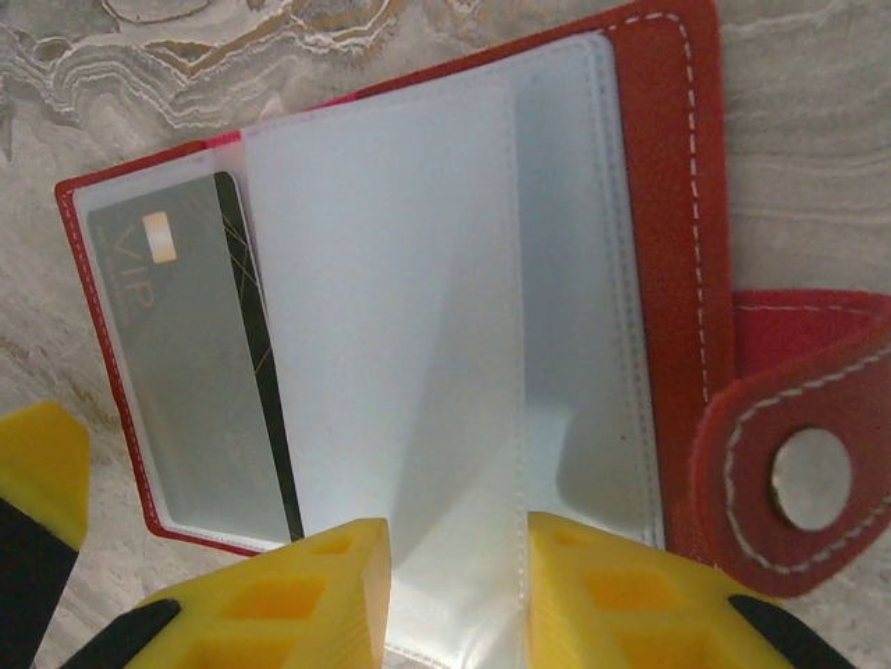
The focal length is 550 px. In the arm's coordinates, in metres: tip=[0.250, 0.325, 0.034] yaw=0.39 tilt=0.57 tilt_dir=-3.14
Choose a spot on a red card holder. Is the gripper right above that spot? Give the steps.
Red card holder: at (746, 403)
Where the gripper would land: (475, 518)
Gap right in the picture ~ 0.041 m
Gap up in the picture ~ 0.035 m
Picture right, in the arm's axes = (cos(yaw), sin(yaw)) = (cos(0.39), sin(0.39)) = (0.925, 0.380)
Picture up, in the arm's axes = (-sin(yaw), cos(yaw)) = (-0.380, 0.925)
Move = gap right * picture right + gap up * picture up = 0.041 * (0.925, 0.380) + 0.035 * (-0.380, 0.925) = (0.025, 0.048) m
Goal = tip + move = (0.250, 0.325) + (0.025, 0.048) = (0.275, 0.373) m
Length of the move = sqrt(0.025**2 + 0.048**2) = 0.054 m
Lined up (within 0.02 m)? 0.054 >= 0.02, so no
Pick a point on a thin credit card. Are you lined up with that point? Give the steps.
Thin credit card: at (171, 247)
Where the gripper would land: (475, 518)
Gap right in the picture ~ -0.076 m
Gap up in the picture ~ 0.047 m
Picture right, in the arm's axes = (cos(yaw), sin(yaw)) = (cos(0.39), sin(0.39)) = (0.925, 0.380)
Picture up, in the arm's axes = (-sin(yaw), cos(yaw)) = (-0.380, 0.925)
Move = gap right * picture right + gap up * picture up = -0.076 * (0.925, 0.380) + 0.047 * (-0.380, 0.925) = (-0.088, 0.015) m
Goal = tip + move = (0.250, 0.325) + (-0.088, 0.015) = (0.162, 0.340) m
Length of the move = sqrt((-0.088)**2 + 0.015**2) = 0.089 m
Lined up (within 0.02 m)? 0.089 >= 0.02, so no
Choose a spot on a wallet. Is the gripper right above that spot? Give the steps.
Wallet: at (481, 247)
Where the gripper would land: (475, 518)
Gap right in the picture ~ 0.002 m
Gap up in the picture ~ 0.049 m
Picture right, in the arm's axes = (cos(yaw), sin(yaw)) = (cos(0.39), sin(0.39)) = (0.925, 0.380)
Picture up, in the arm's axes = (-sin(yaw), cos(yaw)) = (-0.380, 0.925)
Move = gap right * picture right + gap up * picture up = 0.002 * (0.925, 0.380) + 0.049 * (-0.380, 0.925) = (-0.017, 0.046) m
Goal = tip + move = (0.250, 0.325) + (-0.017, 0.046) = (0.233, 0.371) m
Length of the move = sqrt((-0.017)**2 + 0.046**2) = 0.049 m
Lined up (within 0.02 m)? 0.049 >= 0.02, so no
